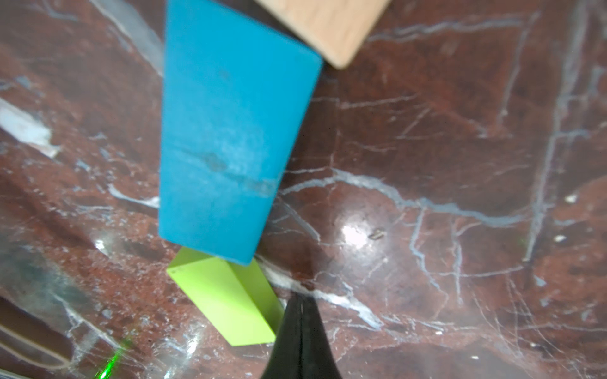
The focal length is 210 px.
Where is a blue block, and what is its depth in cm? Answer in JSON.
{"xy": [241, 75], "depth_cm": 4.2}
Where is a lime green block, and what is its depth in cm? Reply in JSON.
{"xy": [228, 290], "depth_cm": 7.6}
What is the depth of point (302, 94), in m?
0.043
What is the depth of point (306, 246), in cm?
8.2
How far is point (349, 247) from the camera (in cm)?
8.1
